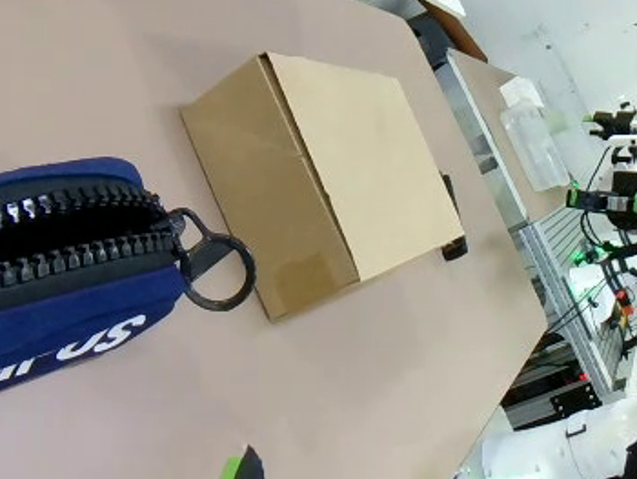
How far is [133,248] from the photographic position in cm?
28.5

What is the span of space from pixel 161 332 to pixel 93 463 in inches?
4.10

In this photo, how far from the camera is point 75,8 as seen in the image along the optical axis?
1.507 ft

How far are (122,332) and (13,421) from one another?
0.07m

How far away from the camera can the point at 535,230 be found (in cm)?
192.0

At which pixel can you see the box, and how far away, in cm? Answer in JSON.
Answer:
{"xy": [323, 181], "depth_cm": 45.7}

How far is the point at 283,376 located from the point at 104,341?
0.18m

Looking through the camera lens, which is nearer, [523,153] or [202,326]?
[202,326]

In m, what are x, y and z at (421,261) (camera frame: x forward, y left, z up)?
(0.763, -0.120, -0.025)

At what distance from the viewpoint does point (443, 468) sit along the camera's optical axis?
608 millimetres

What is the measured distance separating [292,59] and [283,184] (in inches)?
4.18

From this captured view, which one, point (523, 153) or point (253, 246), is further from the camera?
point (523, 153)

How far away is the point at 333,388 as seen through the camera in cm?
52.9

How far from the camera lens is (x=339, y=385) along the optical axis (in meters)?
0.54

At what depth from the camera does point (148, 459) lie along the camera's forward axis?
0.36 m

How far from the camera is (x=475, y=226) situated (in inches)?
38.18

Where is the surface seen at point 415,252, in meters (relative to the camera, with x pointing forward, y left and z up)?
(0.523, -0.078, -0.010)

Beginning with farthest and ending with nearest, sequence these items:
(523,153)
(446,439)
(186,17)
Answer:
(523,153) > (446,439) > (186,17)
